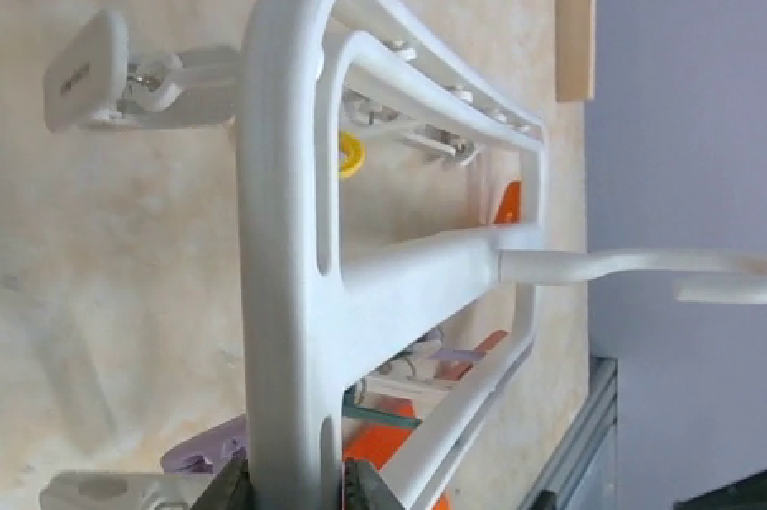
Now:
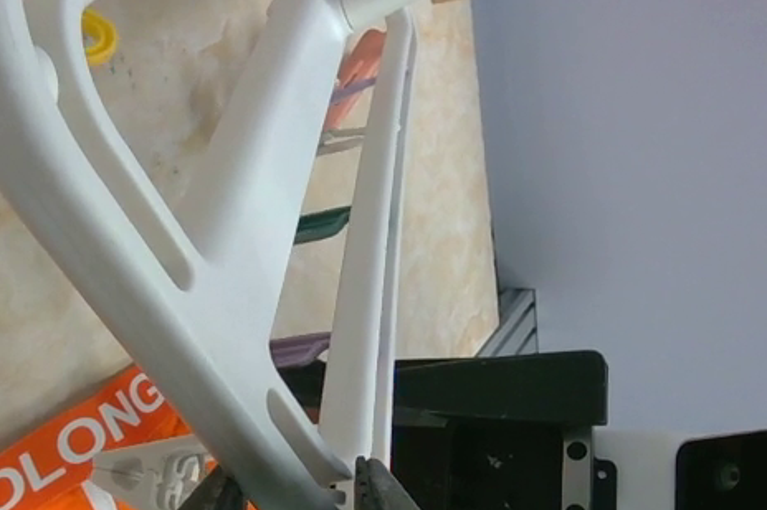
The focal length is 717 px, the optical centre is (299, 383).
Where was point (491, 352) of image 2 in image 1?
[583, 421]
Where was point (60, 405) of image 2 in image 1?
hidden
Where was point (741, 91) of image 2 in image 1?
out of view
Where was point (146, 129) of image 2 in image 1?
[356, 241]
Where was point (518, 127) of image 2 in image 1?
[611, 207]
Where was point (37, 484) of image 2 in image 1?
out of view
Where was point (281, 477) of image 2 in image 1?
moved
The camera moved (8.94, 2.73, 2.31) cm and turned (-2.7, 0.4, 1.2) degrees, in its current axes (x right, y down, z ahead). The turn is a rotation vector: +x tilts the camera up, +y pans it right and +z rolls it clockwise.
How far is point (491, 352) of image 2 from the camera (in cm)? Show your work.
Same point in image 1: (583, 421)
Lens distortion: small
Corrected for the turn = (583, 421) rotated by (2.7, -0.4, -1.2) degrees = (577, 381)
Disparity in x = 577 − 491 = 86 px
Pixels from centre = 577 − 299 = 278 px
Depth = (focal length × move right − pixels from centre × move ahead) ÷ disparity = (717 × 8.94 − 278 × 2.31) ÷ 86 = (6409.98 − 642.18) ÷ 86 = 5767.8 ÷ 86 = 67.1 cm
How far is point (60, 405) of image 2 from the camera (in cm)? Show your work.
Same point in image 1: hidden, so can't triangulate
Depth ≈ 29.5 cm
